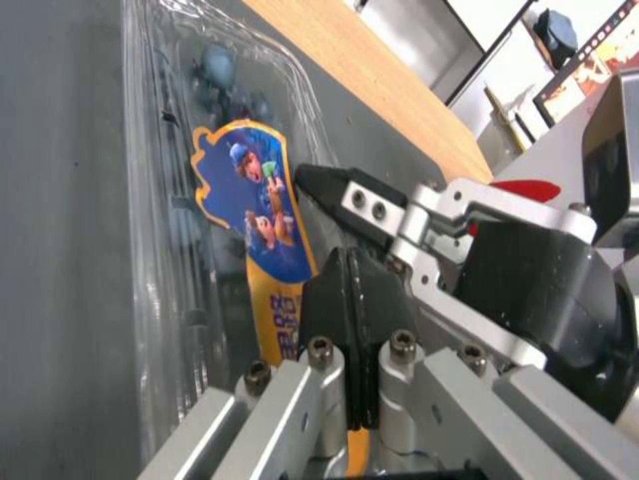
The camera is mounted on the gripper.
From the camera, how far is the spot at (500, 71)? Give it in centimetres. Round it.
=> 255 centimetres
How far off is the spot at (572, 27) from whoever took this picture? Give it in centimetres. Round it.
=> 244 centimetres
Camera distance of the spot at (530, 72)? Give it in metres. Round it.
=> 2.53 metres
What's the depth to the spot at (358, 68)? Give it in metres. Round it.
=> 0.43 metres
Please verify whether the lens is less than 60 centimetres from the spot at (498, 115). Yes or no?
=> No
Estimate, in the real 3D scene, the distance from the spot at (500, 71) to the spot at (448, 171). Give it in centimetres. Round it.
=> 260 centimetres
